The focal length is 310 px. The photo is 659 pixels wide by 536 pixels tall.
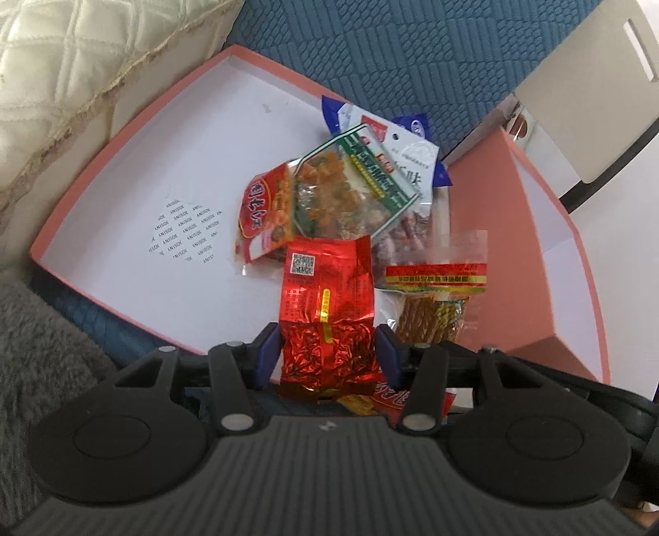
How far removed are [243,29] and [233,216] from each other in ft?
0.792

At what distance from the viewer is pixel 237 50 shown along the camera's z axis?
302mm

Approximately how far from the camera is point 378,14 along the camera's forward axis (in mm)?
265

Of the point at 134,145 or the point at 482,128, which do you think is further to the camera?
the point at 482,128

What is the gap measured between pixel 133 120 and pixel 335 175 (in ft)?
0.609

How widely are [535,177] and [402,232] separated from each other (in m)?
0.319

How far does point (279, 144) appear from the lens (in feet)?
1.010

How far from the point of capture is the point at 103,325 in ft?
0.495

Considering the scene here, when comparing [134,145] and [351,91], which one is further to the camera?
[351,91]

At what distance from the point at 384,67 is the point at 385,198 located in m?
0.183

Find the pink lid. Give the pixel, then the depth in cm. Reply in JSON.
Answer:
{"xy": [82, 198], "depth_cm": 17.1}

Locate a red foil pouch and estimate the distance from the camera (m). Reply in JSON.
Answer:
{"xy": [328, 297], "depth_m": 0.169}

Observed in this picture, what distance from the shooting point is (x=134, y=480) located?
37 mm

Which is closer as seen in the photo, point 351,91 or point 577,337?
point 351,91

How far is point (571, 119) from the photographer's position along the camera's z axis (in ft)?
1.177

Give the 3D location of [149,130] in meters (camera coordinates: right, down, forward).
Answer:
(-0.163, -0.121, 0.226)

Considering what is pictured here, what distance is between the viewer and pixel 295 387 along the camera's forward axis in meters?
0.148

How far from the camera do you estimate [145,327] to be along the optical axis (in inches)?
7.02

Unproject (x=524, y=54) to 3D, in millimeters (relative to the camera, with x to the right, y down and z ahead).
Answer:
(246, -267, 264)
